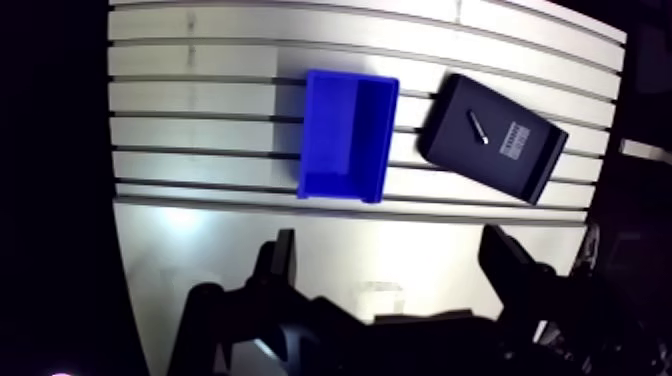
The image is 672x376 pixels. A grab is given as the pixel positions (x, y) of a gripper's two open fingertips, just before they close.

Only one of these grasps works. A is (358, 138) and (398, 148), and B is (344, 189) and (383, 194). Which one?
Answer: A

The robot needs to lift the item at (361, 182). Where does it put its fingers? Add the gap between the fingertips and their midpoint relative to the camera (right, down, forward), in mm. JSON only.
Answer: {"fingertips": [[289, 129], [321, 132]], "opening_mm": 38, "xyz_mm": [-19, -72, 454]}

